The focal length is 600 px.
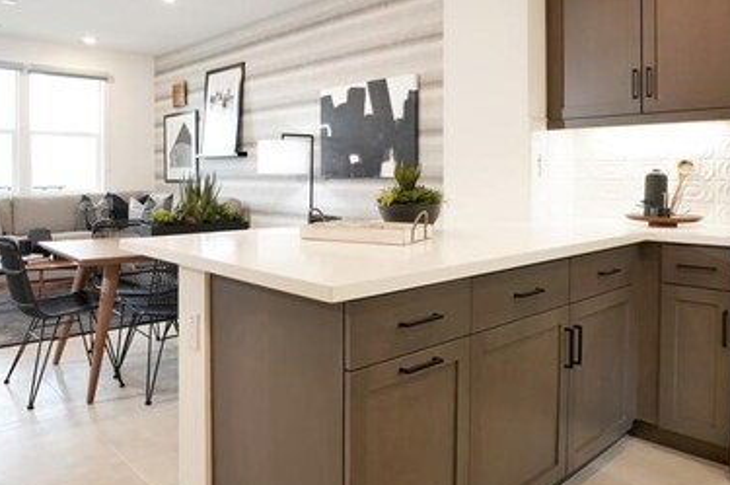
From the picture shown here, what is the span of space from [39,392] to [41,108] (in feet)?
16.3

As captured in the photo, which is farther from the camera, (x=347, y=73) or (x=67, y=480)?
(x=347, y=73)

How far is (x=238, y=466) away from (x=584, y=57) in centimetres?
253

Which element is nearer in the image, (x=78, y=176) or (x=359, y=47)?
(x=359, y=47)

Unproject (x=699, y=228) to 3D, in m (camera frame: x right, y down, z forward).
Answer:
(1.48, -0.07, 2.75)

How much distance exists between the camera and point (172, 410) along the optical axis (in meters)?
3.12

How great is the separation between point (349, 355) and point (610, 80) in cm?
227

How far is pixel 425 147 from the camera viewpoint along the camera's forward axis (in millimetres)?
4354

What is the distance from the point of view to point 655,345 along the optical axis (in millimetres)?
2704

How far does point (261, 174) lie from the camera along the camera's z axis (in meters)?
5.69

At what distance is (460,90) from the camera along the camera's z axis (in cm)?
339

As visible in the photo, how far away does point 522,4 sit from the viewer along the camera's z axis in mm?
3075

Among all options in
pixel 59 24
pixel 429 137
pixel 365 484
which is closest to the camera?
pixel 365 484

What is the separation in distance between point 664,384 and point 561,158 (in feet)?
4.17

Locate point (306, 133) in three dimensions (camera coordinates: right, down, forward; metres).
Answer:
(-0.54, -1.00, 5.32)

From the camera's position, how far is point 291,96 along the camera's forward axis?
17.9 ft

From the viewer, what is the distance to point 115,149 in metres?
7.52

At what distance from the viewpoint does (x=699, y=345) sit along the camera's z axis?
2.58 metres

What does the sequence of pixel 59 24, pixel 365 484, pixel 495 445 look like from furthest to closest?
pixel 59 24 → pixel 495 445 → pixel 365 484

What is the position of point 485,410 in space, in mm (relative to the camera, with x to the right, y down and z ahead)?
(355, 491, 1869)

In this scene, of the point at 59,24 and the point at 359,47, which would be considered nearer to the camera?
the point at 359,47

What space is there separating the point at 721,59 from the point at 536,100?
834 mm

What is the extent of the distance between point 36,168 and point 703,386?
7105 millimetres
